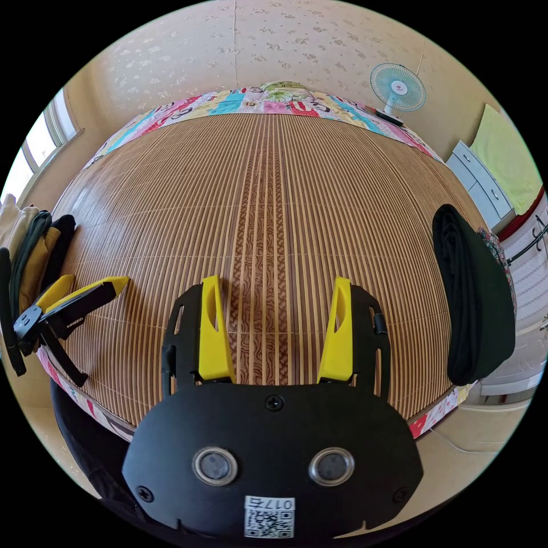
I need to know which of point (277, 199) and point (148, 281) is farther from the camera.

It's point (277, 199).

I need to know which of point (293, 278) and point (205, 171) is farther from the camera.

It's point (205, 171).

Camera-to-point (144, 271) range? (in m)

That's 0.139 meters.

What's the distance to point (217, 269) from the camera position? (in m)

Looks like 0.142 meters.

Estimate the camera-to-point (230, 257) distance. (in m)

Point (230, 257) sits about 0.147 meters away.

